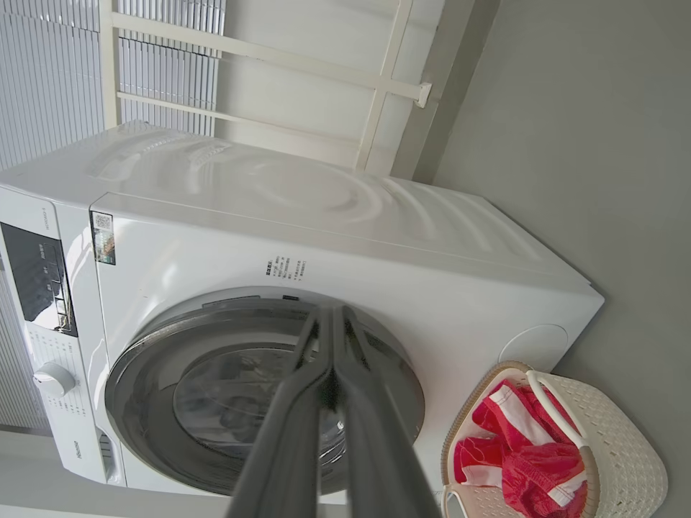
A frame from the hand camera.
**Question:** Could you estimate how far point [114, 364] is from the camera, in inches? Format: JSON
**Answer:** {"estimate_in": 17.4}

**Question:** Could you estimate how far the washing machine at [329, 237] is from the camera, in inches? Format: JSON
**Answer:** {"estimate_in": 18.6}

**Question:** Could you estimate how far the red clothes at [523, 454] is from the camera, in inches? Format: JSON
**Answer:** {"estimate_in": 17.7}

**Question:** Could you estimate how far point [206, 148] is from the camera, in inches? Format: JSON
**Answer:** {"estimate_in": 27.8}

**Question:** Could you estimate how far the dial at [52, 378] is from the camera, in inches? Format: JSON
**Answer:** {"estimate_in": 18.9}

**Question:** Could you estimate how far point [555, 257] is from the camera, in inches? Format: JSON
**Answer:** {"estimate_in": 24.7}

